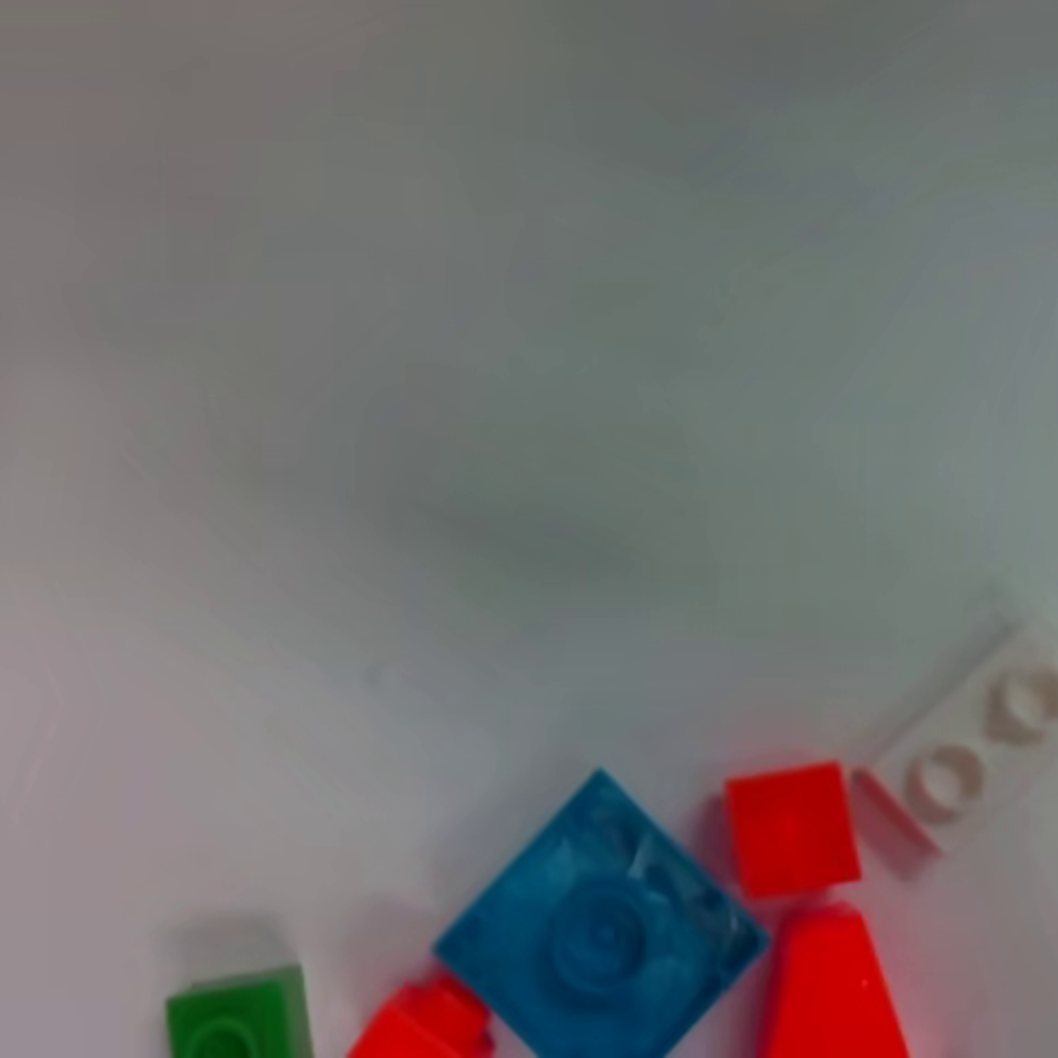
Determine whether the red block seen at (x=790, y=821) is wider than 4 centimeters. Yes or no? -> no
